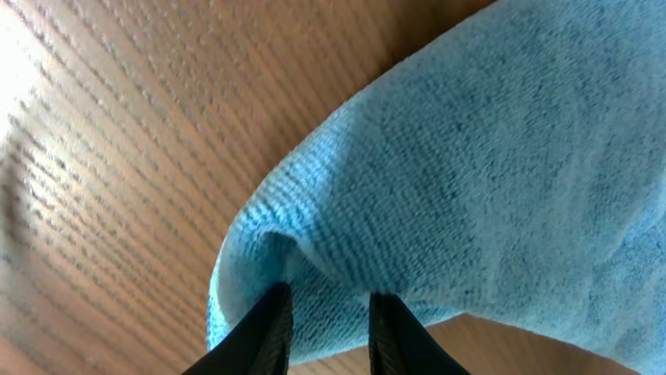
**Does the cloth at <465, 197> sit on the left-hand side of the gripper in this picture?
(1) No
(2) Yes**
1

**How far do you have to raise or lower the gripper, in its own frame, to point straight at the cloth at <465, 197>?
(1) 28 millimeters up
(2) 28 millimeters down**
1

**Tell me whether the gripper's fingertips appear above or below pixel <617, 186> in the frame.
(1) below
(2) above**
1

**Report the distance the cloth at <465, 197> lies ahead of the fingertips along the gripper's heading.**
15 millimeters

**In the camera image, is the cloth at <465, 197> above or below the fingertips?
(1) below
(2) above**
2

